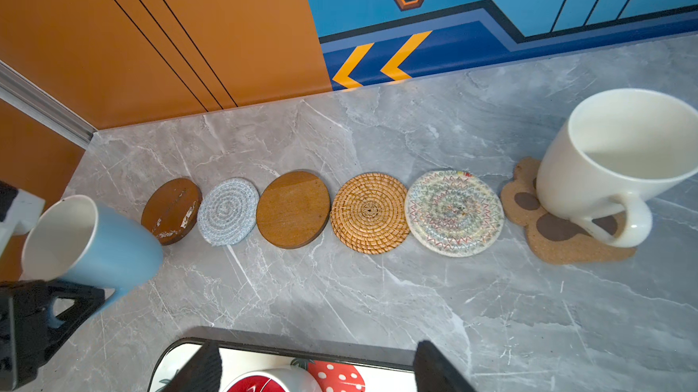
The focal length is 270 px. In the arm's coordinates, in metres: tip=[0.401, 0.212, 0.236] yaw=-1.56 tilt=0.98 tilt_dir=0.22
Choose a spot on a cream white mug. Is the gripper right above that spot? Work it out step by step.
Cream white mug: pixel (625, 157)
Spot straight below the gripper: (379, 352)
Error right in the image ≈ 0.244 m
Error up in the image ≈ 0.147 m
Image right, in the arm's axes = (cos(yaw), sin(yaw)) = (cos(-1.56), sin(-1.56)) = (0.011, -1.000)
Image up, in the arm's axes = (-sin(yaw), cos(yaw)) = (1.000, 0.011)
Move = error right × image right + error up × image up = 0.244 × (0.011, -1.000) + 0.147 × (1.000, 0.011) = (0.150, -0.242) m
Goal = tip + move = (0.401, 0.212) + (0.150, -0.242) = (0.551, -0.030) m
Length of the move = √(0.150² + (-0.242)²) = 0.285 m
Lined up (within 0.02 m)? 0.285 ≥ 0.02, so no
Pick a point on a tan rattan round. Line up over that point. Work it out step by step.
Tan rattan round: pixel (369, 213)
Spot straight below the gripper: (379, 352)
Error right in the image ≈ 0.004 m
Error up in the image ≈ 0.150 m
Image right, in the arm's axes = (cos(yaw), sin(yaw)) = (cos(-1.56), sin(-1.56)) = (0.011, -1.000)
Image up, in the arm's axes = (-sin(yaw), cos(yaw)) = (1.000, 0.011)
Move = error right × image right + error up × image up = 0.004 × (0.011, -1.000) + 0.150 × (1.000, 0.011) = (0.150, -0.002) m
Goal = tip + move = (0.401, 0.212) + (0.150, -0.002) = (0.551, 0.210) m
Length of the move = √(0.150² + (-0.002)²) = 0.150 m
Lined up before the move (within 0.02 m)? 0.150 ≥ 0.02, so no
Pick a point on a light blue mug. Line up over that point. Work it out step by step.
Light blue mug: pixel (114, 248)
Spot straight below the gripper: (379, 352)
Error right in the image ≈ -0.241 m
Error up in the image ≈ 0.089 m
Image right, in the arm's axes = (cos(yaw), sin(yaw)) = (cos(-1.56), sin(-1.56)) = (0.011, -1.000)
Image up, in the arm's axes = (-sin(yaw), cos(yaw)) = (1.000, 0.011)
Move = error right × image right + error up × image up = -0.241 × (0.011, -1.000) + 0.089 × (1.000, 0.011) = (0.086, 0.242) m
Goal = tip + move = (0.401, 0.212) + (0.086, 0.242) = (0.487, 0.454) m
Length of the move = √(0.086² + 0.242²) = 0.257 m
Lined up before the move (within 0.02 m)? 0.257 ≥ 0.02, so no
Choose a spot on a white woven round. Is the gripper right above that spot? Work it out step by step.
White woven round: pixel (455, 213)
Spot straight below the gripper: (379, 352)
Error right in the image ≈ 0.102 m
Error up in the image ≈ 0.136 m
Image right, in the arm's axes = (cos(yaw), sin(yaw)) = (cos(-1.56), sin(-1.56)) = (0.011, -1.000)
Image up, in the arm's axes = (-sin(yaw), cos(yaw)) = (1.000, 0.011)
Move = error right × image right + error up × image up = 0.102 × (0.011, -1.000) + 0.136 × (1.000, 0.011) = (0.137, -0.101) m
Goal = tip + move = (0.401, 0.212) + (0.137, -0.101) = (0.538, 0.111) m
Length of the move = √(0.137² + (-0.101)²) = 0.170 m
Lined up (within 0.02 m)? 0.170 ≥ 0.02, so no
